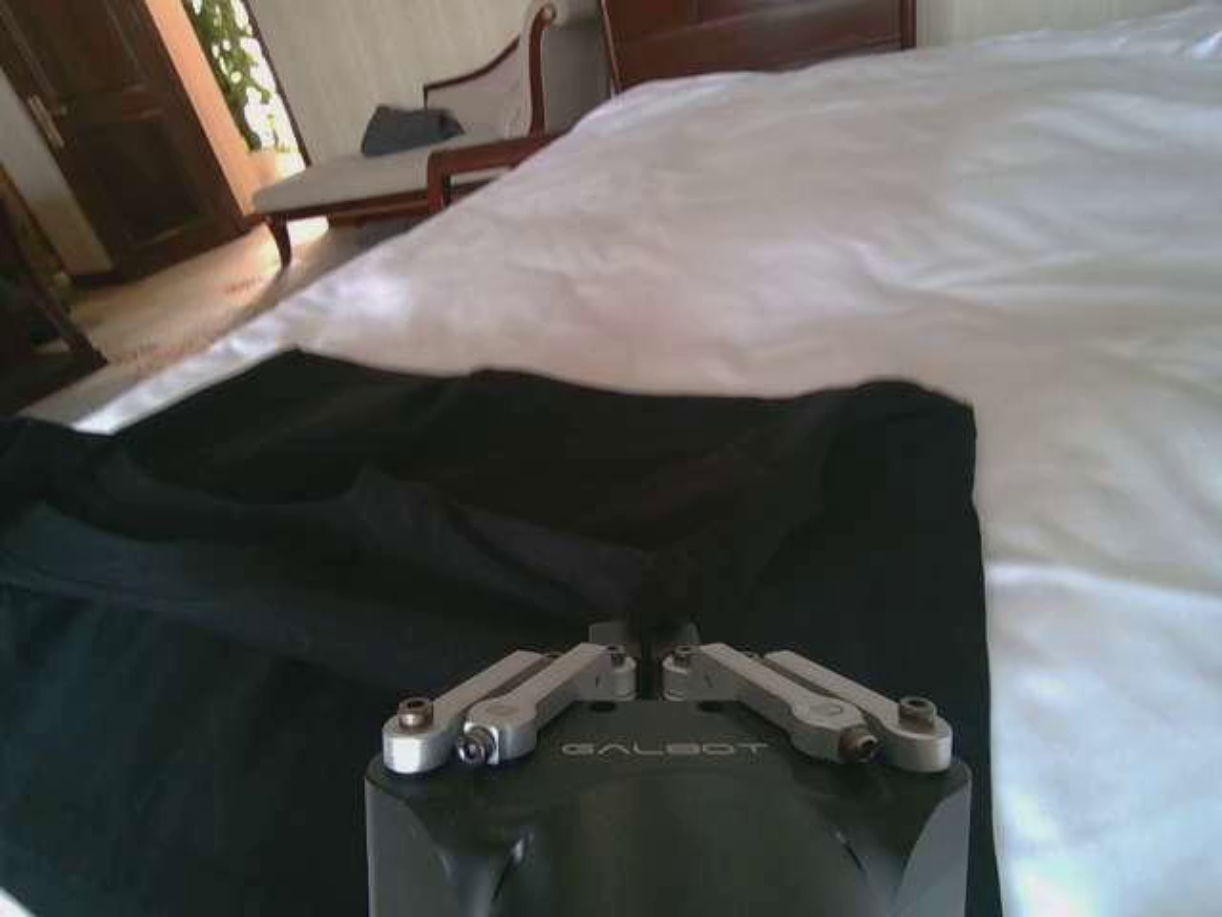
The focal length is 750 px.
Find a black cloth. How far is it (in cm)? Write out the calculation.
Location: (396, 128)
Opposite edges: (367, 130), (463, 130)
Apparent span = 463 - 367 = 96 px
True span ≈ 45.5 cm
Distance from the camera = focal length × true span / apparent span = 750 × 45.5 / 96 = 355.5 cm
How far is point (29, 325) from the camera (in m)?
3.01
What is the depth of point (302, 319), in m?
0.73
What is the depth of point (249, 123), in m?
4.80
